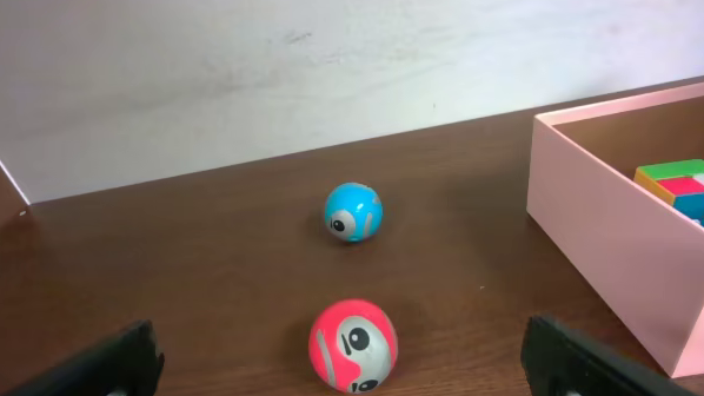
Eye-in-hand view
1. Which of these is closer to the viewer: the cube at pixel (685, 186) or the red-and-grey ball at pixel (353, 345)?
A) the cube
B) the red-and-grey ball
B
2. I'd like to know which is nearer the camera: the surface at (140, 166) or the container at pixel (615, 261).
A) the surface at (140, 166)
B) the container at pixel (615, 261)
B
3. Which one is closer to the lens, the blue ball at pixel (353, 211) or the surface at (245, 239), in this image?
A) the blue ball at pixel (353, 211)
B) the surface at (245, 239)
A
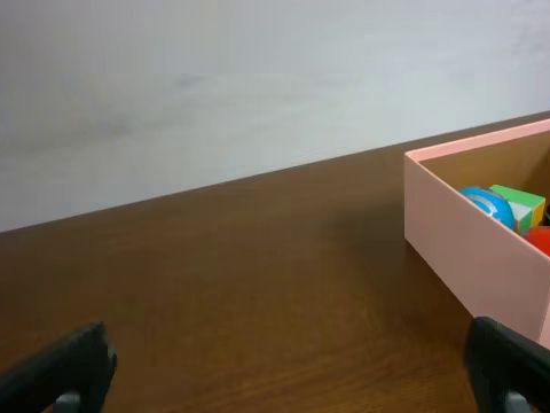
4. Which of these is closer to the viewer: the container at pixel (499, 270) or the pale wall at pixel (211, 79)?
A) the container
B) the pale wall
A
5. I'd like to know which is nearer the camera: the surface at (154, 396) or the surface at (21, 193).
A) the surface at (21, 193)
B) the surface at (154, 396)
B
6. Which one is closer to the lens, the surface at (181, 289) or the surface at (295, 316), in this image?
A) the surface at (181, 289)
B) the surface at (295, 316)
B
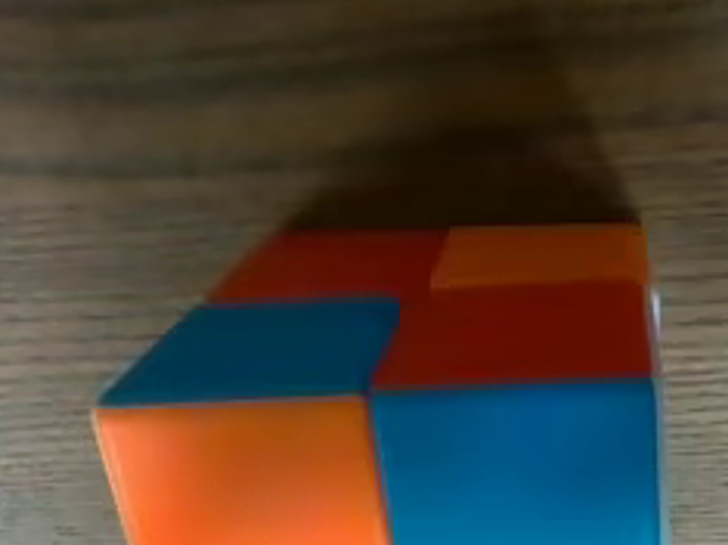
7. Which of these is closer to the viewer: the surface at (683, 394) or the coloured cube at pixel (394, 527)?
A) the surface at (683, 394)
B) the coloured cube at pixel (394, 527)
B
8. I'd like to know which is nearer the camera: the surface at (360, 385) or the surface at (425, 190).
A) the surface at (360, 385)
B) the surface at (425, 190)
A
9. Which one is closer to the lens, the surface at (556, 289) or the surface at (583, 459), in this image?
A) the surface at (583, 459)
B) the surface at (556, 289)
A
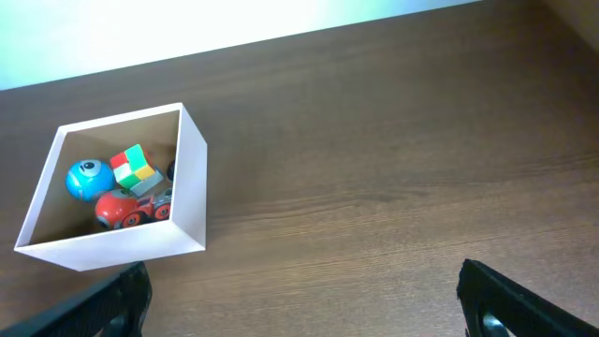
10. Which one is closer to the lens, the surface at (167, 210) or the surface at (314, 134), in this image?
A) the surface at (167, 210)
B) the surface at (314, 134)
A
